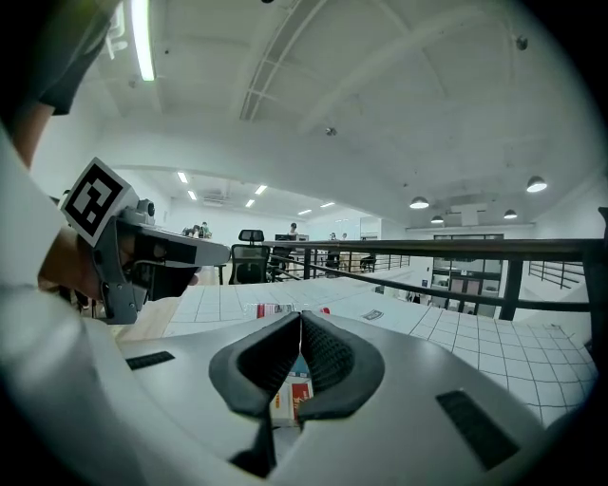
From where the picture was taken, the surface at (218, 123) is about 81.4 inches away.
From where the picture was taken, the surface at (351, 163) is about 142.9 inches away.
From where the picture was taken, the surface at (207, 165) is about 82.7 inches away.
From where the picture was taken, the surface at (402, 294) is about 236.3 inches away.
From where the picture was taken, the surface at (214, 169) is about 85.4 inches away.
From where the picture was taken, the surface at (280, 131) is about 104.8 inches away.
